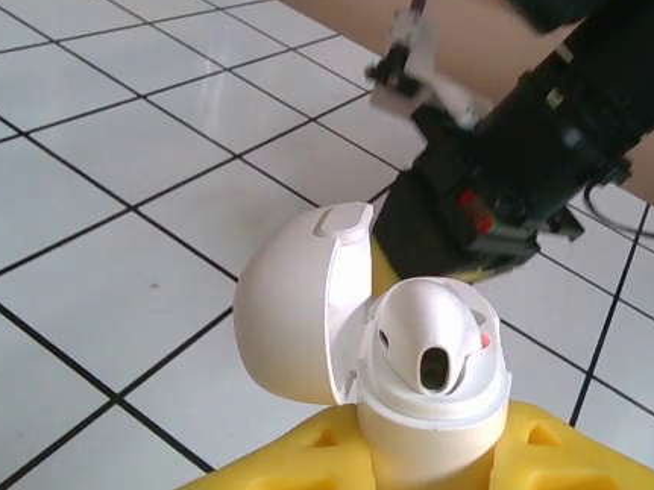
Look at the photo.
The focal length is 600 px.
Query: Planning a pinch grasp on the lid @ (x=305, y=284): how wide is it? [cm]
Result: About 1.8 centimeters
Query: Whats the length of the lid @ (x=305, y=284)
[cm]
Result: About 2.8 centimeters
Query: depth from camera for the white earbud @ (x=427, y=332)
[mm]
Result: About 74 millimeters
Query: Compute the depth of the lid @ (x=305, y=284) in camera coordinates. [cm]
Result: About 7.8 centimeters
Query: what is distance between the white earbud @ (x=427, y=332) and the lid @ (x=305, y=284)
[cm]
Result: About 1.7 centimeters
